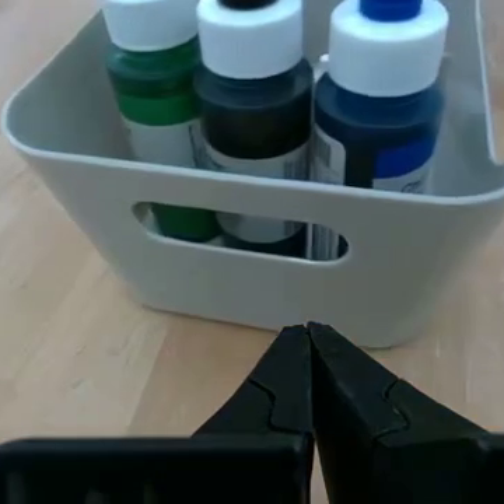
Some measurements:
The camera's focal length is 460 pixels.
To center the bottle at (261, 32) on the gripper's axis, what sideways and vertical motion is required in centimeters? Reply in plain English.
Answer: The alignment correction needed for the bottle at (261, 32) in the tool frame is 1.0 centimeters to the left and 7.0 centimeters up.
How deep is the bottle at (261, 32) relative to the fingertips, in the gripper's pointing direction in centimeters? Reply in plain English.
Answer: The forward distance from the fingertips along the gripper's pointing direction to the bottle at (261, 32) is 3.0 centimeters.
